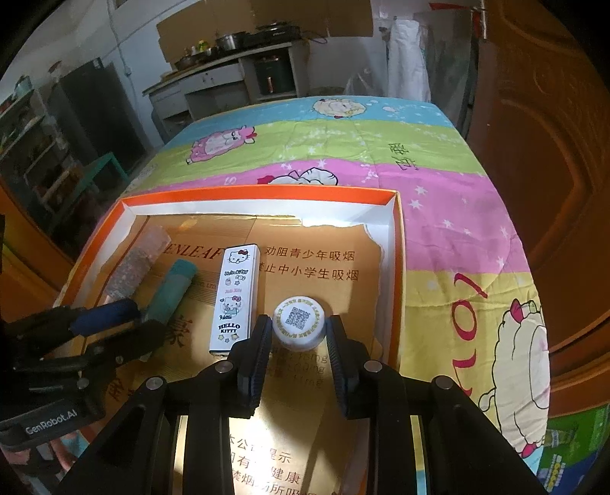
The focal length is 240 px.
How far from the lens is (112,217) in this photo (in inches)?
8.31

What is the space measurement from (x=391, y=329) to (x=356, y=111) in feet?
1.110

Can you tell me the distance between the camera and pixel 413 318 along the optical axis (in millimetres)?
129

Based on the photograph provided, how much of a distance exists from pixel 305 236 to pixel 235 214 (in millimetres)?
70

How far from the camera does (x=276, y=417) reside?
106 mm

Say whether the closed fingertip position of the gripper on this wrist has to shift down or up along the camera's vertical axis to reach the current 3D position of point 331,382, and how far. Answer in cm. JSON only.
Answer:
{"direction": "down", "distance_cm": 2.8}

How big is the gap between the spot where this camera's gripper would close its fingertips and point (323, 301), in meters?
0.021

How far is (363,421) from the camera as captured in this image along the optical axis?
9.8 cm

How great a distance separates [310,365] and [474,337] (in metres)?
0.105

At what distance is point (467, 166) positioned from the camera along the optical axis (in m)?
0.205

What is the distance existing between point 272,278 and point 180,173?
0.780 ft

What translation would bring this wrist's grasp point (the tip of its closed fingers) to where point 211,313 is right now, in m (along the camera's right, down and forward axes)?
(-0.061, -0.001, 0.017)

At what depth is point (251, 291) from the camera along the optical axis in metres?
0.138

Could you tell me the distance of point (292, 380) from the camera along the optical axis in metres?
0.116

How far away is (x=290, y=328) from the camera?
0.120 m

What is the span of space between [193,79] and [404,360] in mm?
1797

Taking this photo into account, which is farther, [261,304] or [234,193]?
[234,193]

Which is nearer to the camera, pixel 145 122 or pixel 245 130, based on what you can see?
pixel 245 130

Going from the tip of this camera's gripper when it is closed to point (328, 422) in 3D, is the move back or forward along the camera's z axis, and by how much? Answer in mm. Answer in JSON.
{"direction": "back", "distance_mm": 28}

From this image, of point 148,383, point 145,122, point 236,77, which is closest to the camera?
point 148,383

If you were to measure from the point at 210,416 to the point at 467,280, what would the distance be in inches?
6.58

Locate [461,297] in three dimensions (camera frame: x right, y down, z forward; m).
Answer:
(0.107, 0.025, 0.129)

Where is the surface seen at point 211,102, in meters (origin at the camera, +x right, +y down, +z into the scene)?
(-0.724, -1.283, 1.484)

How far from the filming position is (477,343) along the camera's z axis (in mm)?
110

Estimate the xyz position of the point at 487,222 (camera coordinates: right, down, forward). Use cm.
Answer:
(16.5, -3.4, 15.8)

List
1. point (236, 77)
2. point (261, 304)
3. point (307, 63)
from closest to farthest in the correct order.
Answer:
1. point (261, 304)
2. point (236, 77)
3. point (307, 63)

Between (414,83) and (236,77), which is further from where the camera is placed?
(236,77)
